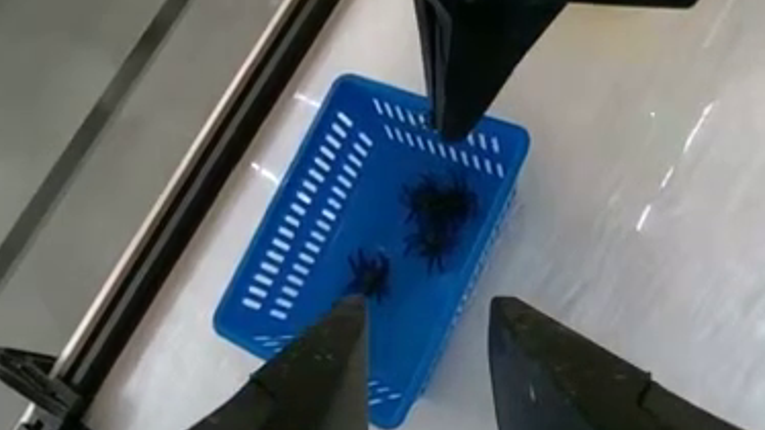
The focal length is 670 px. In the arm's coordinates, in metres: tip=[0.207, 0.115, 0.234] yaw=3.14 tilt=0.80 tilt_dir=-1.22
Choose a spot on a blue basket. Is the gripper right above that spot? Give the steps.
Blue basket: at (322, 224)
Where the gripper would land: (560, 424)
Offset right in the image: about -0.120 m
Offset up in the image: about 0.112 m
Image right, in the arm's axes = (cos(yaw), sin(yaw)) = (cos(3.14), sin(3.14)) = (-1.000, 0.002)
Image up, in the arm's axes = (-sin(yaw), cos(yaw)) = (-0.002, -1.000)
Move = offset right * image right + offset up * image up = -0.120 * (-1.000, 0.002) + 0.112 * (-0.002, -1.000) = (0.120, -0.112) m
Target = tip + move = (0.207, 0.115) + (0.120, -0.112) = (0.327, 0.003) m
Length of the move = sqrt(0.120^2 + (-0.112)^2) = 0.164 m
Lined up (within 0.02 m)? 0.164 >= 0.02, so no
